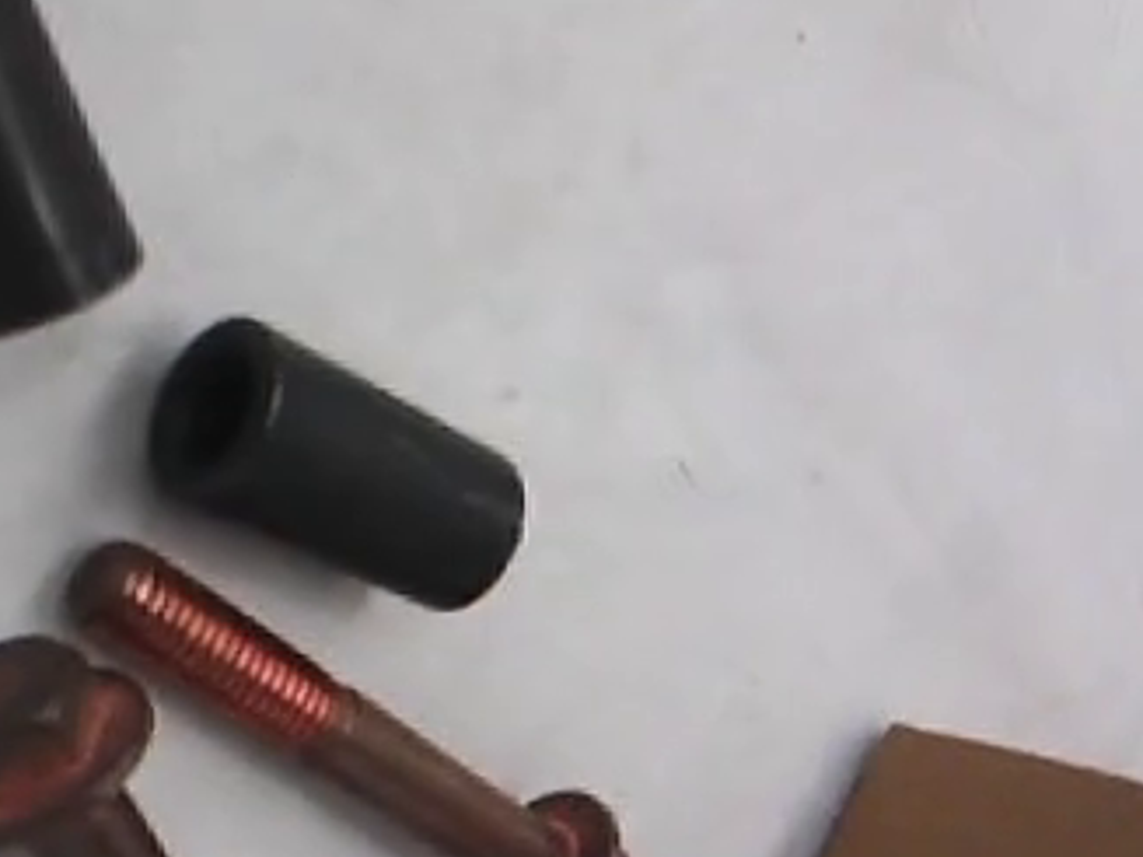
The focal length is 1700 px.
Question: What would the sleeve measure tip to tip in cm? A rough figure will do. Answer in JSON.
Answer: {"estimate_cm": 4}

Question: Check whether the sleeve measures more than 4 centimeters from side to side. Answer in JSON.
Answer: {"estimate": false}

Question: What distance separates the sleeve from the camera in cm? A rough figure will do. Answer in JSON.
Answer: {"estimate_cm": 15}

